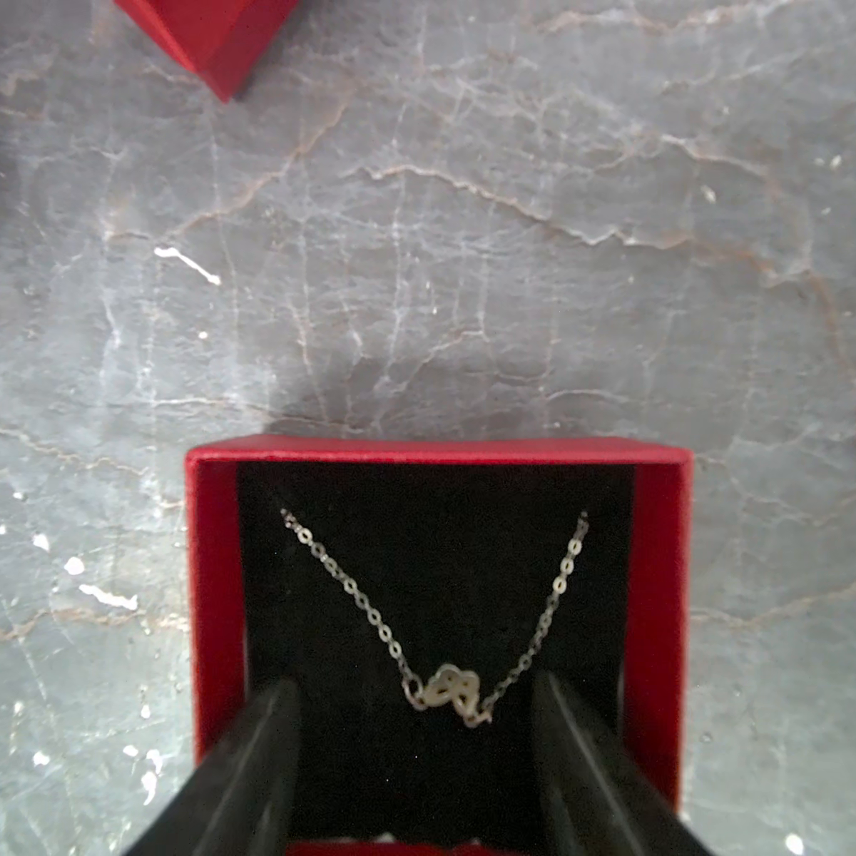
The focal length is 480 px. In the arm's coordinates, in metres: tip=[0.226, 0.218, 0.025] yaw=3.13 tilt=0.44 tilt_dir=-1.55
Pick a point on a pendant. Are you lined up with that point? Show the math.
Pendant: at (447, 688)
Where the gripper would land: (418, 664)
Error right in the picture: about 0.006 m
Error up in the picture: about -0.005 m
Picture right, in the arm's axes = (cos(yaw), sin(yaw)) = (cos(3.13), sin(3.13)) = (-1.000, 0.012)
Picture up, in the arm's axes = (-sin(yaw), cos(yaw)) = (-0.012, -1.000)
Move = error right * picture right + error up * picture up = 0.006 * (-1.000, 0.012) + (-0.005) * (-0.012, -1.000) = (-0.006, 0.005) m
Target = tip + move = (0.226, 0.218) + (-0.006, 0.005) = (0.220, 0.223) m
Length of the move = sqrt((-0.006)^2 + 0.005^2) = 0.008 m
Lined up (within 0.02 m)? 0.008 < 0.02, so yes
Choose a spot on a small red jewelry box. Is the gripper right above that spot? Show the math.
Small red jewelry box: at (217, 593)
Where the gripper would land: (418, 664)
Error right in the picture: about -0.041 m
Error up in the picture: about 0.019 m
Picture right, in the arm's axes = (cos(yaw), sin(yaw)) = (cos(3.13), sin(3.13)) = (-1.000, 0.012)
Picture up, in the arm's axes = (-sin(yaw), cos(yaw)) = (-0.012, -1.000)
Move = error right * picture right + error up * picture up = -0.041 * (-1.000, 0.012) + 0.019 * (-0.012, -1.000) = (0.041, -0.019) m
Target = tip + move = (0.226, 0.218) + (0.041, -0.019) = (0.267, 0.199) m
Length of the move = sqrt(0.041^2 + (-0.019)^2) = 0.045 m
Lined up (within 0.02 m)? 0.045 >= 0.02, so no
